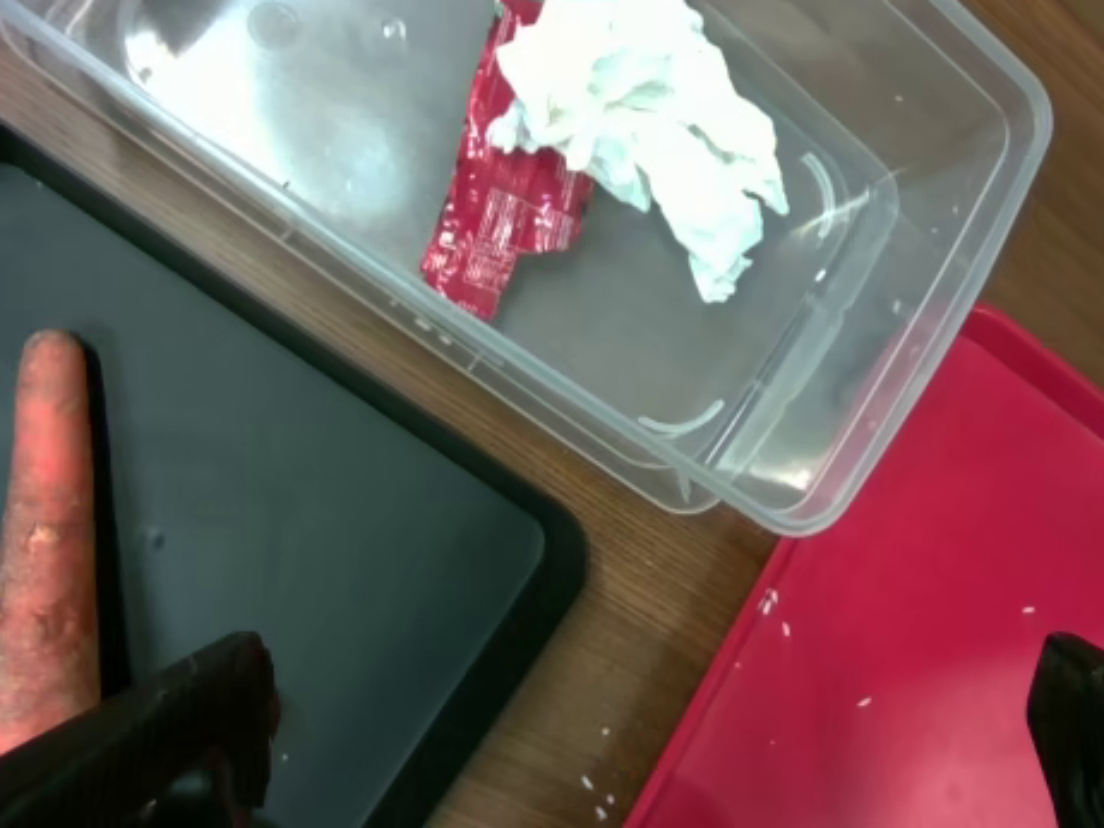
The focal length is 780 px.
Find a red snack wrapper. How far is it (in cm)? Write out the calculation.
Location: (517, 202)
Opposite edges: (462, 144), (591, 181)
Apparent size = √((591 - 462)² + (181 - 144)²) = 134 px
Actual size ≈ 5.1 cm
Distance from the camera = focal length × actual size / apparent size = 780 × 5.1 / 134 = 29.7 cm
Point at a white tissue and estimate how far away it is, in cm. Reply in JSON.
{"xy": [627, 99], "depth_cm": 29.7}
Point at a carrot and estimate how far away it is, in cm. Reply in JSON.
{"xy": [30, 685], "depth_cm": 23.9}
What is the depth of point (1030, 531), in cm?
38.8
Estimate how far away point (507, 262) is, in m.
0.297
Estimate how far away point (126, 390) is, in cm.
27.8
